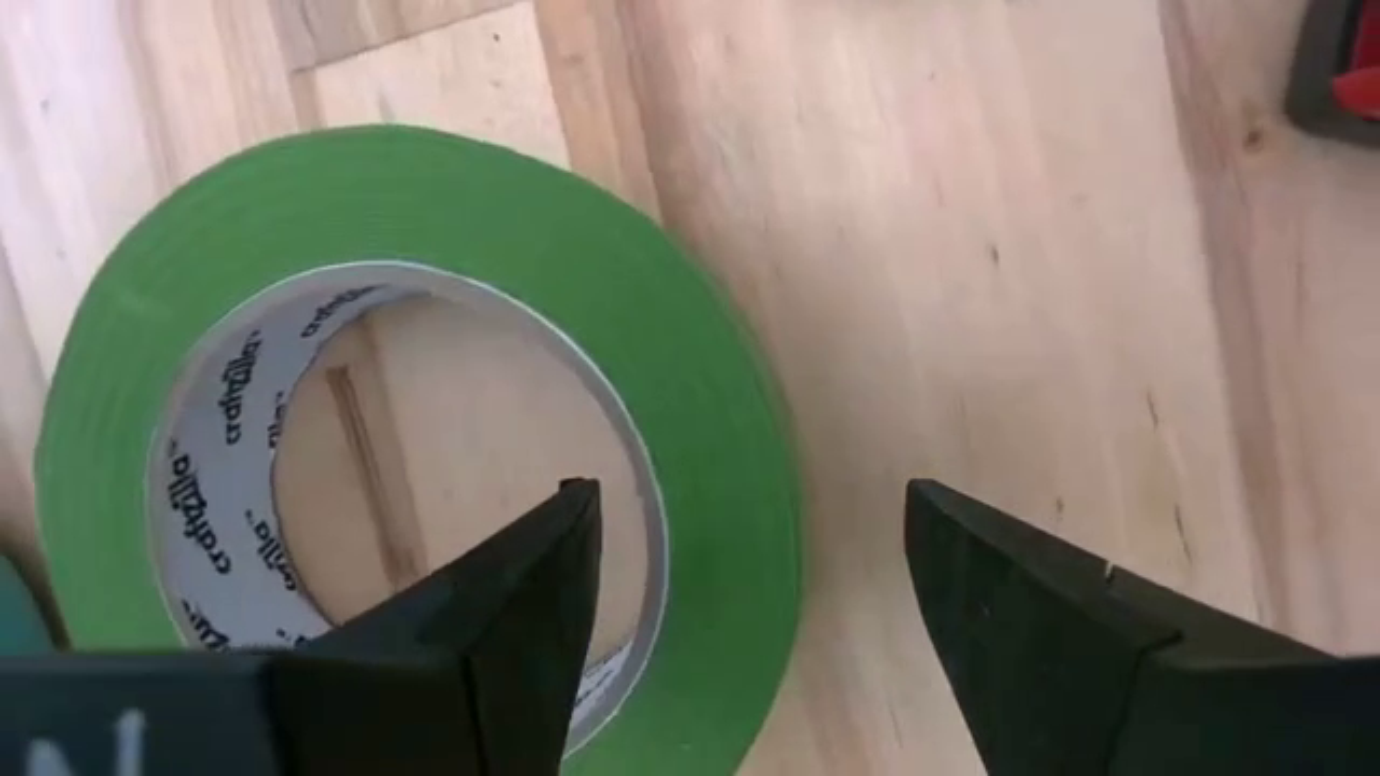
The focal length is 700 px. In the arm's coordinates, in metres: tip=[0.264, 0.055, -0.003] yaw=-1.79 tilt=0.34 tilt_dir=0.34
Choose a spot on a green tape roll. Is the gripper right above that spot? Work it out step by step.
Green tape roll: pixel (348, 218)
Spot straight below the gripper: (760, 516)
Gap right in the image ≈ -0.057 m
Gap up in the image ≈ 0.045 m
Image right, in the arm's axes = (cos(yaw), sin(yaw)) = (cos(-1.79), sin(-1.79)) = (-0.217, -0.976)
Image up, in the arm's axes = (-sin(yaw), cos(yaw)) = (0.976, -0.217)
Move = gap right · image right + gap up · image up = -0.057 · (-0.217, -0.976) + 0.045 · (0.976, -0.217) = (0.056, 0.046) m
Goal = tip + move = (0.264, 0.055) + (0.056, 0.046) = (0.320, 0.101) m
Distance to move = √(0.056² + 0.046²) = 0.072 m
Lined up (within 0.02 m)? 0.072 ≥ 0.02, so no
